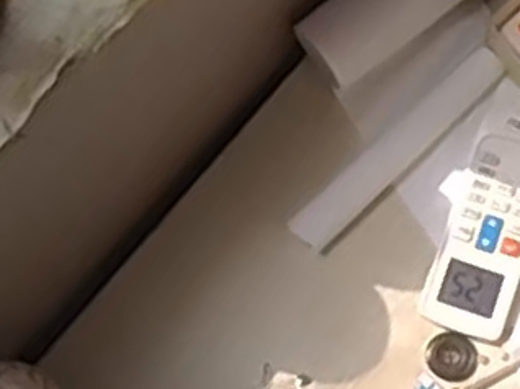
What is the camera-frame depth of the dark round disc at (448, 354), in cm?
65.7
